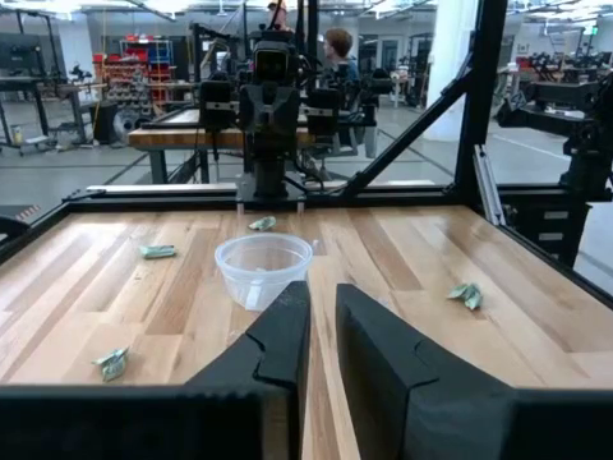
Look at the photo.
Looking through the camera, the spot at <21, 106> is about 450cm away.
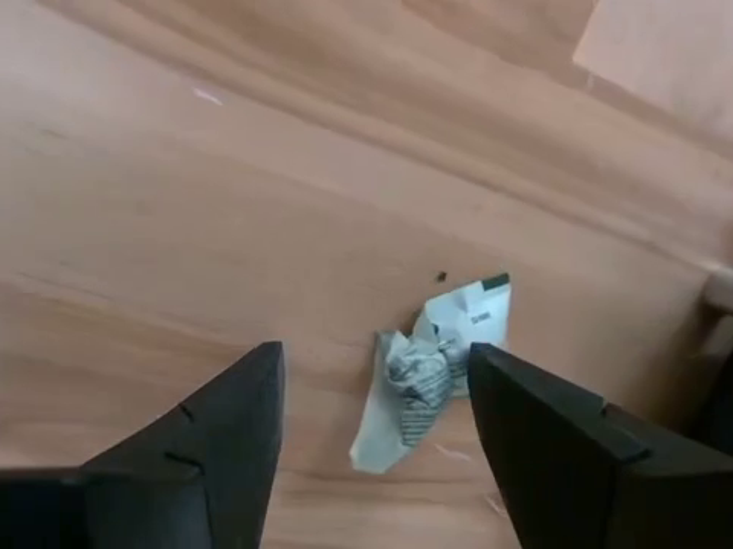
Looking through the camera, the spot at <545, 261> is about 12cm away.
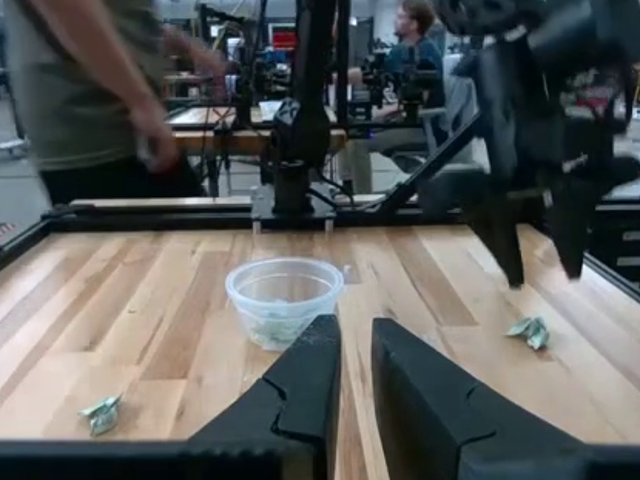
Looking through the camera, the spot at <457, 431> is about 6cm away.
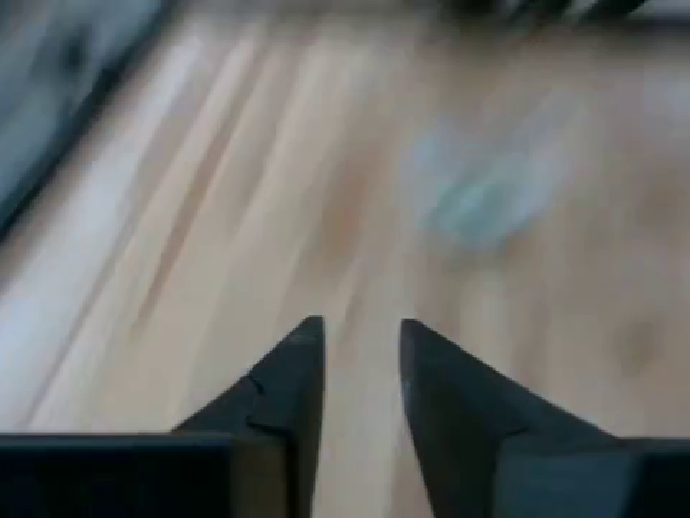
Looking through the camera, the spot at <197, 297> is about 32cm away.
